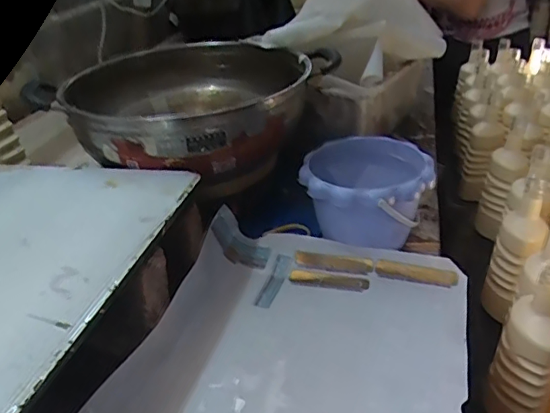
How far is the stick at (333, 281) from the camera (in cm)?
61.0
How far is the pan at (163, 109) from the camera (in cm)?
69.6
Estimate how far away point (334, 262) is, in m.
0.591
